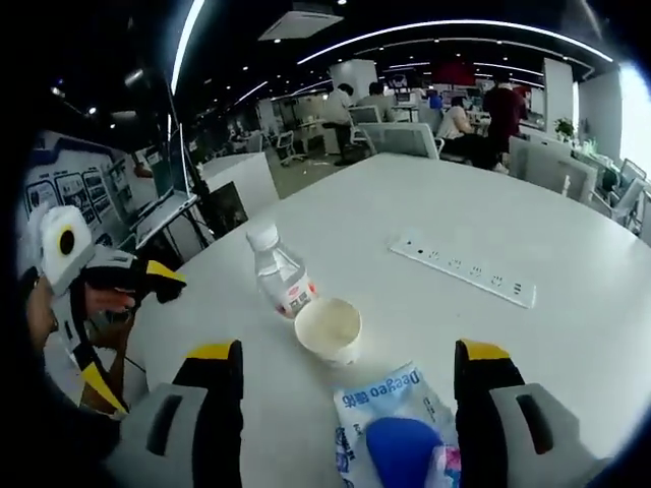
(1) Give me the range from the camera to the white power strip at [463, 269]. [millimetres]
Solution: 341 millimetres
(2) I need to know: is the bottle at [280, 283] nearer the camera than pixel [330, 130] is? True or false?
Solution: true
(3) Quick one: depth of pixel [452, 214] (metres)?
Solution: 0.480 metres
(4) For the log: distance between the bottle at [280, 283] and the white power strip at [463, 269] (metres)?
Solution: 0.305 metres
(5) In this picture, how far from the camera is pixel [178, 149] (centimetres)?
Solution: 49.2 centimetres
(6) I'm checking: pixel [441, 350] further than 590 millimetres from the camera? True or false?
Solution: false
